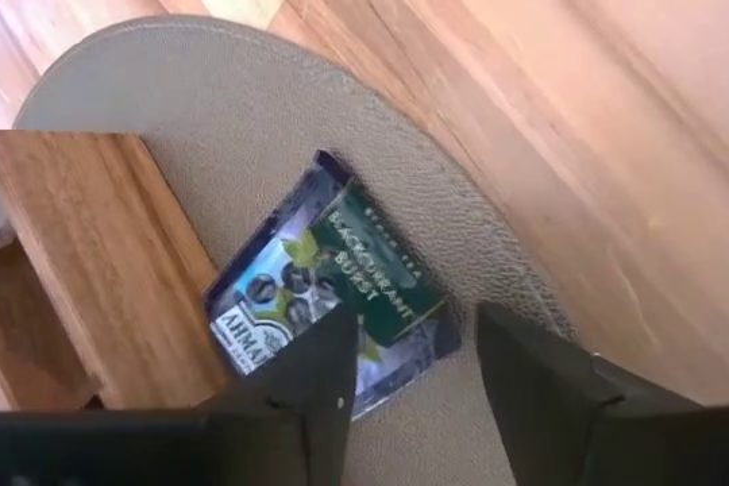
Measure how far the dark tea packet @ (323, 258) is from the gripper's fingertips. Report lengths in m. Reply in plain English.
The separation between the fingertips and the dark tea packet @ (323, 258) measures 0.03 m.
